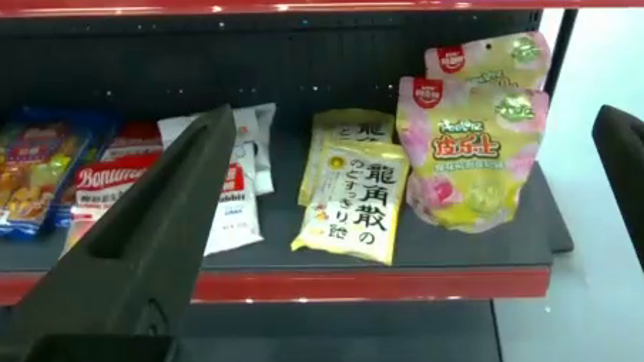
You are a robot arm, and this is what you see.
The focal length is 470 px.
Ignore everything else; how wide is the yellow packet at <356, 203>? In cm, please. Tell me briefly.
The real-world width of the yellow packet at <356, 203> is close to 12.0 centimetres.
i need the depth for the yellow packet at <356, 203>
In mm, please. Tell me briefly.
The yellow packet at <356, 203> sits 639 millimetres from the camera.
